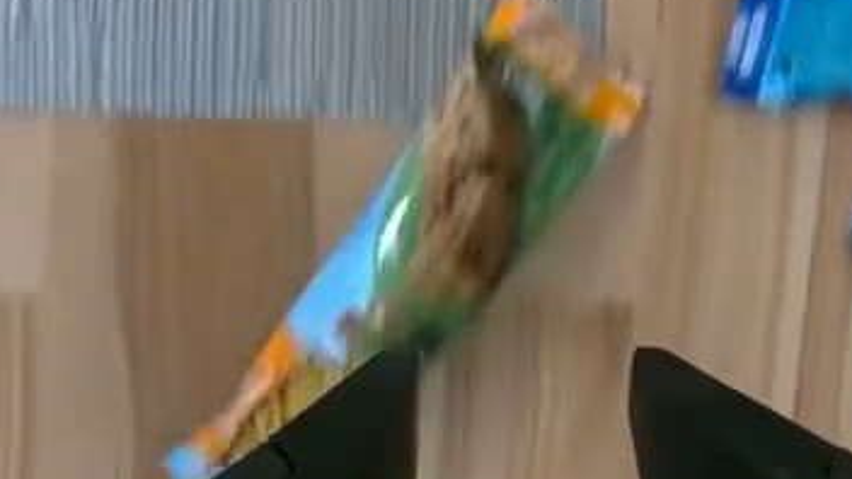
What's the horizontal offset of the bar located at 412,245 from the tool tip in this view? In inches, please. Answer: Left 0.9 inches
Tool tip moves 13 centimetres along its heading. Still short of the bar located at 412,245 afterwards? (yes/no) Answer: No
